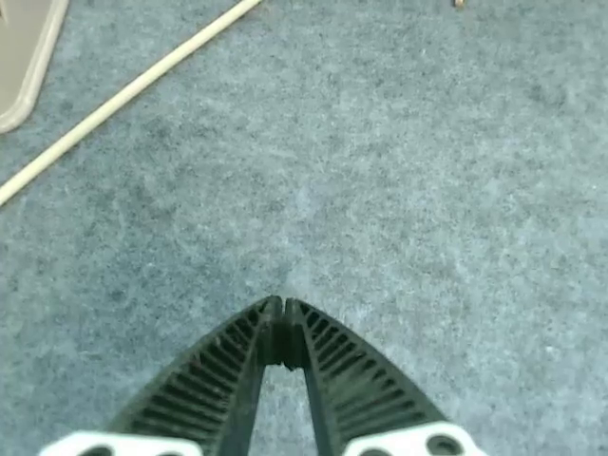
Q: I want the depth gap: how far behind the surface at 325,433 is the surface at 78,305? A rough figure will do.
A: About 0.09m
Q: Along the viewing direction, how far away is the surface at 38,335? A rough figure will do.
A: About 0.17m
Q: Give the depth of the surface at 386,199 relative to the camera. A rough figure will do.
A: About 0.19m
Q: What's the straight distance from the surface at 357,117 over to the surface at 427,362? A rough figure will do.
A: About 0.11m
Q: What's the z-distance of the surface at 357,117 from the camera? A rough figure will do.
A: About 0.20m
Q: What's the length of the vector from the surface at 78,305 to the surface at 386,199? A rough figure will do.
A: About 0.13m
